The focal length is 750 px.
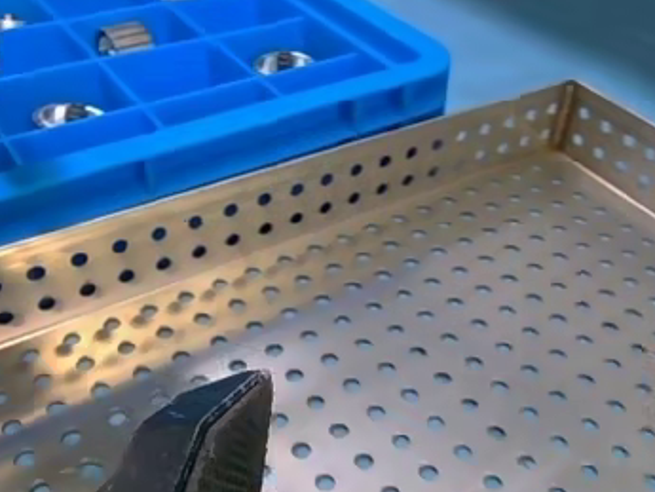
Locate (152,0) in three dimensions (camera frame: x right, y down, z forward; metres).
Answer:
(-0.100, -0.140, 0.454)

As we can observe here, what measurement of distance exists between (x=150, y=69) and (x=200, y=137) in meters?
0.12

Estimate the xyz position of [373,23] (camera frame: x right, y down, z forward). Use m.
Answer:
(0.022, -0.105, 0.366)

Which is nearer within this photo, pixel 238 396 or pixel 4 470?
pixel 238 396

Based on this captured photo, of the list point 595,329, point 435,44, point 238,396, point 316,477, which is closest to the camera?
point 238,396

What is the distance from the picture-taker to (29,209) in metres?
0.26

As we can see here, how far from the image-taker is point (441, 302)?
0.29 m

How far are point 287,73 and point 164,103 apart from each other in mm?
64

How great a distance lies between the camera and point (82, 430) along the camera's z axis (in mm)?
244

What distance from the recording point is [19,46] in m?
0.40

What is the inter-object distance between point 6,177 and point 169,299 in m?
0.07

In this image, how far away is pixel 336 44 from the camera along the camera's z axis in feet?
1.28

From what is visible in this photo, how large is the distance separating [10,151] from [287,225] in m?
0.11

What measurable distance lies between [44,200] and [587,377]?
201mm

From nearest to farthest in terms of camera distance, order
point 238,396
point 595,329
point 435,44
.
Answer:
point 238,396
point 595,329
point 435,44

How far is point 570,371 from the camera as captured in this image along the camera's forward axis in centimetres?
26.6

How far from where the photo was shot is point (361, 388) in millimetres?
259

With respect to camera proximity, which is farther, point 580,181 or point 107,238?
point 580,181

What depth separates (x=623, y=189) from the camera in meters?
0.35

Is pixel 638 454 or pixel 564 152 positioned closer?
pixel 638 454

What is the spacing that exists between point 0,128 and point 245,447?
30.5cm

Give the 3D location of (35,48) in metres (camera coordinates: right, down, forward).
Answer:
(-0.147, -0.099, 0.400)

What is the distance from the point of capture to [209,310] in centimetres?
28.8
